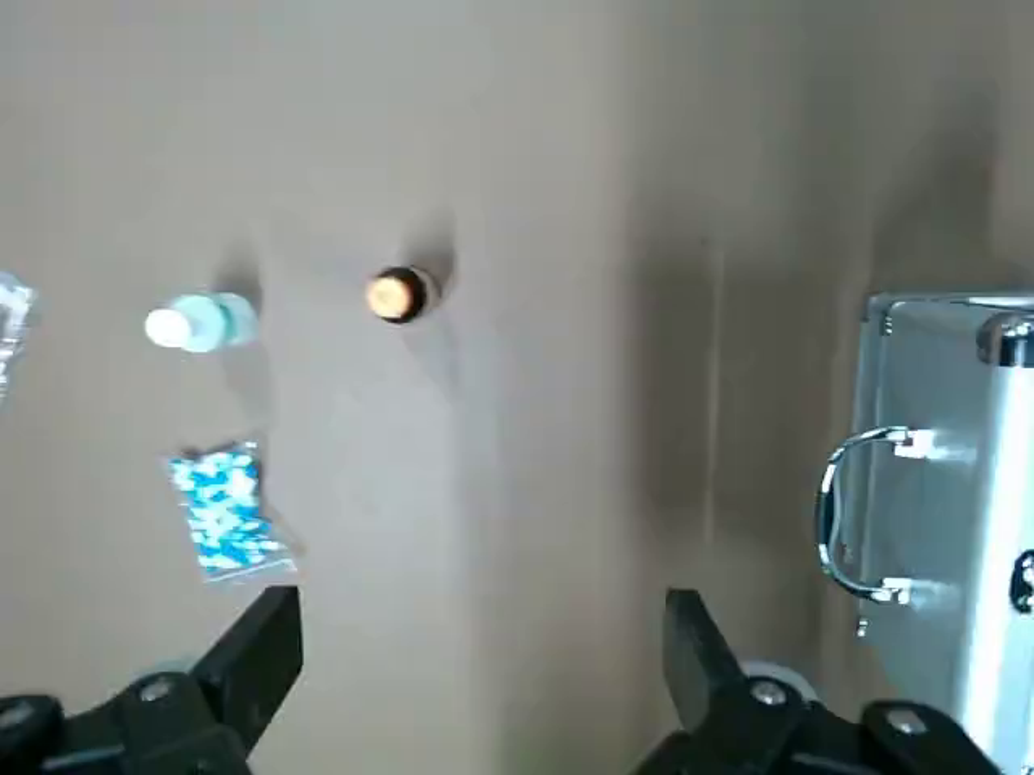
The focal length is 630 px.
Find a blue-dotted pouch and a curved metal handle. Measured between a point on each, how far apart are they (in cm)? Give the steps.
Blue-dotted pouch: at (235, 536), depth ≈ 59.4 cm
Curved metal handle: at (892, 590), depth ≈ 38.6 cm
Difference in the image plane ≈ 50.3 cm
Depth difference = 59.4 - 38.6 = 20.8 cm
Distance = √(difference in the image plane² + depth difference²) = √(50.3² + 20.8²) = 54.4 cm
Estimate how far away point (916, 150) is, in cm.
51.5
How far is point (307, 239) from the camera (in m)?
0.55
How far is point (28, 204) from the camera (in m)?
0.55
